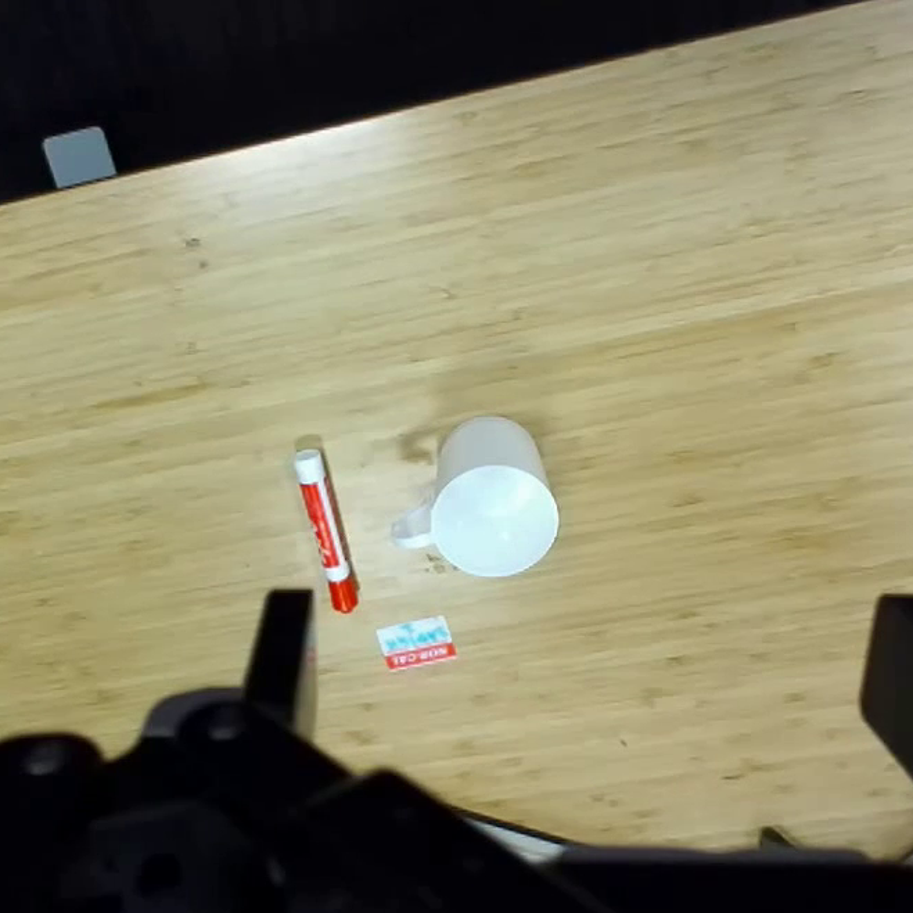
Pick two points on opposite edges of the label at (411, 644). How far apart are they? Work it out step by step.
Physical size: about 5.0 cm
Opposite edges: (383, 651), (450, 635)
Size in pixels = sqrt((450 - 383)^2 + (651 - 635)^2) = 69 px
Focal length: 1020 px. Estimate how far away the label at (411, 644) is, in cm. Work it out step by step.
Depth = focal length * physical size / size in pixels = 1020 * 5.0 / 69 = 73.9 cm
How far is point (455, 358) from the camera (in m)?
0.62
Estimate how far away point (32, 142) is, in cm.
130.0
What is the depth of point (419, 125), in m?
0.55
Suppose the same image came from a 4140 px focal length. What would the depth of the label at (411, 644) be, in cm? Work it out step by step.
Depth = focal length * physical size / size in pixels = 4140 * 5.0 / 69 = 300.0 cm
